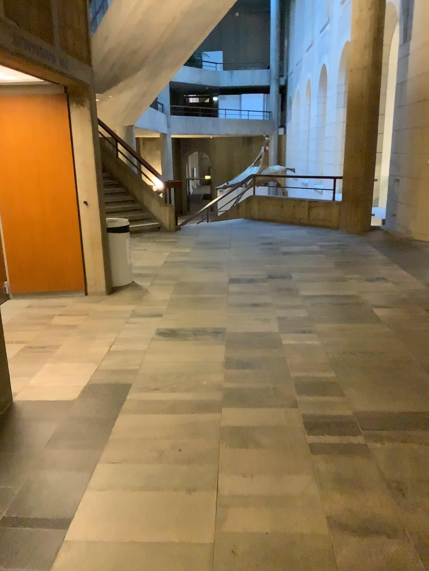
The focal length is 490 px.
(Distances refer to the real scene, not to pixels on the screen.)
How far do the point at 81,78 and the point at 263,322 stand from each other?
264cm

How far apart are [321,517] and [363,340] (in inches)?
80.8

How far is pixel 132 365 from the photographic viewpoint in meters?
3.48

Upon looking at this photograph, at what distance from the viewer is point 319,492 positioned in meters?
2.16

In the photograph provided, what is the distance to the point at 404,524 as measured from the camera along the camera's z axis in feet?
6.48

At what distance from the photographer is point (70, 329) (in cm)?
416

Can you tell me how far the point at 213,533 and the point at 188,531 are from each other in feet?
0.33

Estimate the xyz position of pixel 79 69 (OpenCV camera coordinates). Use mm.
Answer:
(-1153, -1851, 4163)

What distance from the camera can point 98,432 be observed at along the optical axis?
2656mm

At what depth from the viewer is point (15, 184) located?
15.9ft

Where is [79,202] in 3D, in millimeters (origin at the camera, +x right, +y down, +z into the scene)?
(-1358, -835, 4917)

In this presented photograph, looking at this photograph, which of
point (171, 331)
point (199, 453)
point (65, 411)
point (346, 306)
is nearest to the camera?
point (199, 453)

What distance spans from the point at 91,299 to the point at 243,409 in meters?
2.60

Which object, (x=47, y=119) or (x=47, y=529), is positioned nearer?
(x=47, y=529)

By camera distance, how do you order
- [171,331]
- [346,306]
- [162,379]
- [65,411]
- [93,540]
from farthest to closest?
1. [346,306]
2. [171,331]
3. [162,379]
4. [65,411]
5. [93,540]

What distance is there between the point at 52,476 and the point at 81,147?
3.44 meters

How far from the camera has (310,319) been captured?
4.31 meters

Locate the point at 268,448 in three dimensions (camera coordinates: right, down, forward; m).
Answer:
(0.27, 0.83, 2.48)

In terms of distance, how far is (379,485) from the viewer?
2.19m

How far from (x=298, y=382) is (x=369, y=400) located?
1.51 feet

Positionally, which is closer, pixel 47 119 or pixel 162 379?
pixel 162 379

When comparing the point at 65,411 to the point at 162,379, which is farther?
the point at 162,379

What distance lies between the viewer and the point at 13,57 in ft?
11.0
